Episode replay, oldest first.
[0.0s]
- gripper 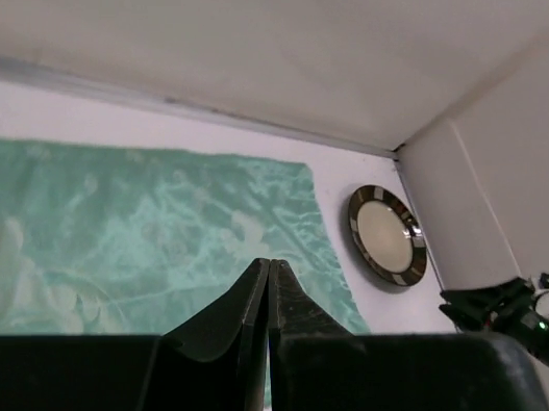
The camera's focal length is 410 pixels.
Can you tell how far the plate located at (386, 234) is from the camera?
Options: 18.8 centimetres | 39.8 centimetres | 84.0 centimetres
84.0 centimetres
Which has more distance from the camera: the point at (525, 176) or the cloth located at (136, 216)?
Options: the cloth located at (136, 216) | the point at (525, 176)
the point at (525, 176)
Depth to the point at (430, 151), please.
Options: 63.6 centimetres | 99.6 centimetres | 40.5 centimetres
99.6 centimetres
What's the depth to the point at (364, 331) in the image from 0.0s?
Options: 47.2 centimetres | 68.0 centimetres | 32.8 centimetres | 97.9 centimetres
68.0 centimetres
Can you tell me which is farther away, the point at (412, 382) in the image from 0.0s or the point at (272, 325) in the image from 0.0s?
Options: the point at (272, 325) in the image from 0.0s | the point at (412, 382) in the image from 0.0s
the point at (272, 325) in the image from 0.0s
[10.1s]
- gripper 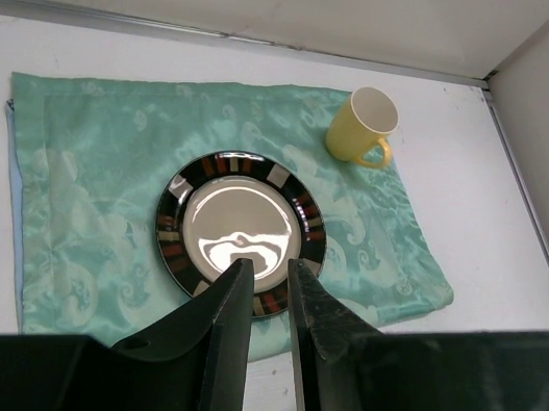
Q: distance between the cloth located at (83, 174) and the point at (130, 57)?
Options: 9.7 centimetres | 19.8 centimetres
19.8 centimetres
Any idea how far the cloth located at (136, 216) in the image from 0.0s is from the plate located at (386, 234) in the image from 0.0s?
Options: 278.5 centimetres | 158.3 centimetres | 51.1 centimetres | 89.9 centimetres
51.1 centimetres
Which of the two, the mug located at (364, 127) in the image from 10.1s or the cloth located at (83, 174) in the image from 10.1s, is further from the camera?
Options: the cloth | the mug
the mug
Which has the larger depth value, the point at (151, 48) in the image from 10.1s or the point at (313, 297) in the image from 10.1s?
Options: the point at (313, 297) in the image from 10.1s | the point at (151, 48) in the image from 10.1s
the point at (151, 48) in the image from 10.1s
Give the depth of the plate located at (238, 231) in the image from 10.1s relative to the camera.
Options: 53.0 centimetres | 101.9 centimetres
53.0 centimetres
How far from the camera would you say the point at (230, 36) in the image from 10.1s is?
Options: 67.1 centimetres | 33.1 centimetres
67.1 centimetres
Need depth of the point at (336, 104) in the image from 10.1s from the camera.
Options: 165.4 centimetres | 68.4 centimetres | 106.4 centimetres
68.4 centimetres
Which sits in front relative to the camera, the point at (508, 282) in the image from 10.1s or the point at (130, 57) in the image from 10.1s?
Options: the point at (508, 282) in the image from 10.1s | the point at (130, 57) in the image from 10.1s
the point at (130, 57) in the image from 10.1s
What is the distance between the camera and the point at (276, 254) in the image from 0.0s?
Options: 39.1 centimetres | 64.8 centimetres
64.8 centimetres
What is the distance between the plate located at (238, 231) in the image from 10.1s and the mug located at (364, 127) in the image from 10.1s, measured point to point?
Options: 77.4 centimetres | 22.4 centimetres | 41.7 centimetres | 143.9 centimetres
22.4 centimetres
